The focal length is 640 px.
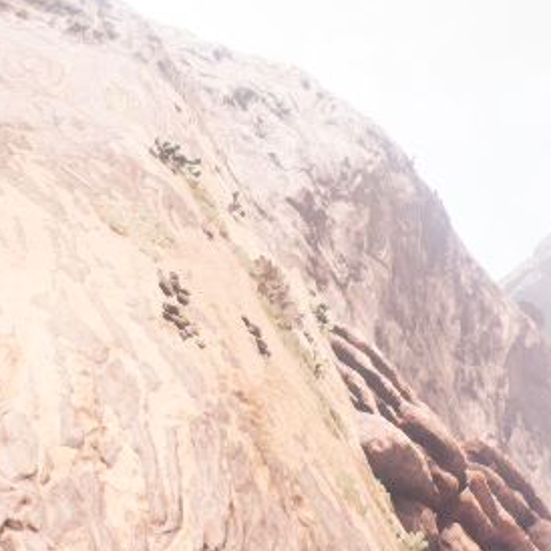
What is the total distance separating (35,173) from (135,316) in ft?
10.3

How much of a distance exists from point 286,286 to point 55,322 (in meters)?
11.1

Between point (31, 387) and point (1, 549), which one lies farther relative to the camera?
point (31, 387)

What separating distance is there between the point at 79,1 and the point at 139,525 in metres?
18.0

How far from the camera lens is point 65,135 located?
1273cm

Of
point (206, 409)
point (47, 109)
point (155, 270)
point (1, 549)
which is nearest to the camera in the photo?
point (1, 549)

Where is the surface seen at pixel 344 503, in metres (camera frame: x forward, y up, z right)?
(9.90, -3.07, 1.00)

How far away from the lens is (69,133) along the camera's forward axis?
1288 cm

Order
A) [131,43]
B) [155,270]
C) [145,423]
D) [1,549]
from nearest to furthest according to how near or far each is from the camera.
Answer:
[1,549] < [145,423] < [155,270] < [131,43]

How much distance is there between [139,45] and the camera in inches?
828

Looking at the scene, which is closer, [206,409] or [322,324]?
[206,409]

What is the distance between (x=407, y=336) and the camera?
35638 millimetres

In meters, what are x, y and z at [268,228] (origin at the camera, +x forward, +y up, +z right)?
(23.78, 1.87, -0.24)

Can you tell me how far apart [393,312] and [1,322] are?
3010cm

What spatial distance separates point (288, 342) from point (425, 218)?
3477 cm

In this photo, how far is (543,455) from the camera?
178 feet

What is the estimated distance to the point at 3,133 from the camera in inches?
423

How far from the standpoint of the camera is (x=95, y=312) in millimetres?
7222

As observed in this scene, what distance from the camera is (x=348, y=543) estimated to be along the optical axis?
9146 mm

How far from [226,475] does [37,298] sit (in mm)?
2756

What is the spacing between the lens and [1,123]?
11297mm

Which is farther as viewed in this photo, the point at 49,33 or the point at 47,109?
the point at 49,33

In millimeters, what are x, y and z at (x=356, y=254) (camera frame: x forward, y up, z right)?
(31077, 1204, 3915)
